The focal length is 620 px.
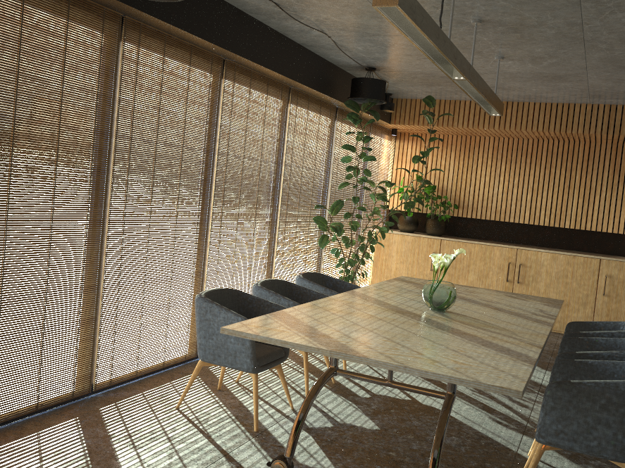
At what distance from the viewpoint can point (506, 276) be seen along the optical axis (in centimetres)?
1010

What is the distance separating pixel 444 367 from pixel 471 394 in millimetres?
2924

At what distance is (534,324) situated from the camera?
16.8 ft

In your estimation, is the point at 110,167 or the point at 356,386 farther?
the point at 356,386

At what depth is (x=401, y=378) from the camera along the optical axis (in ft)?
21.3

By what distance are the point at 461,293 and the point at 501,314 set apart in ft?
3.49

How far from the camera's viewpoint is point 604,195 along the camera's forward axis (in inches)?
394

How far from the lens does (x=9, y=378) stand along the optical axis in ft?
14.3

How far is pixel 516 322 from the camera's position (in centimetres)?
510

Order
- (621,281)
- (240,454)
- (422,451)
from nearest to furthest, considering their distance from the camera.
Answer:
(240,454) → (422,451) → (621,281)

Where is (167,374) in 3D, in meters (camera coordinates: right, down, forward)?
(-1.35, 1.31, 5.85)

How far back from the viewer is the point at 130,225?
5.26 m

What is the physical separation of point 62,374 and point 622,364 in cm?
402

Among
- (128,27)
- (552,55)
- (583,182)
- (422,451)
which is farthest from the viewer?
(583,182)

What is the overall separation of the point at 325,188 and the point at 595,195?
452 centimetres

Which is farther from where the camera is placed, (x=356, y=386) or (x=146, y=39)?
(x=356, y=386)

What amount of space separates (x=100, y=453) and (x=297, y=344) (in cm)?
156

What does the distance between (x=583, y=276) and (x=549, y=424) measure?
6.42 m

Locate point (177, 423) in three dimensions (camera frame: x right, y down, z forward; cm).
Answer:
(-102, 142, 472)

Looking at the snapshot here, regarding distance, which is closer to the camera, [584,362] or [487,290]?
[584,362]

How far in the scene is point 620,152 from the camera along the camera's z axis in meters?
9.91

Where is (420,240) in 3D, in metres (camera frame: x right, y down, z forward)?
(1.84, 0.11, 10.69)

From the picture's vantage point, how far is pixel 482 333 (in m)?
4.54
